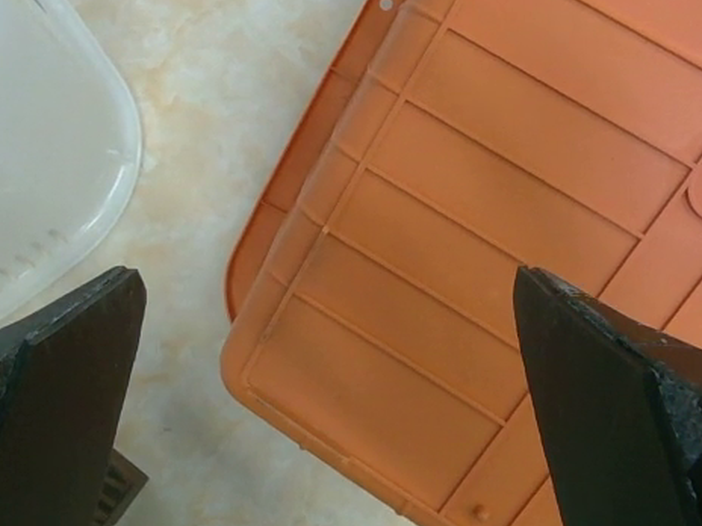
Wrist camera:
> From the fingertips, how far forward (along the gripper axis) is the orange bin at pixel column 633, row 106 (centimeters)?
around 5.4cm
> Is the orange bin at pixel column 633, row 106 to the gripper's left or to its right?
right
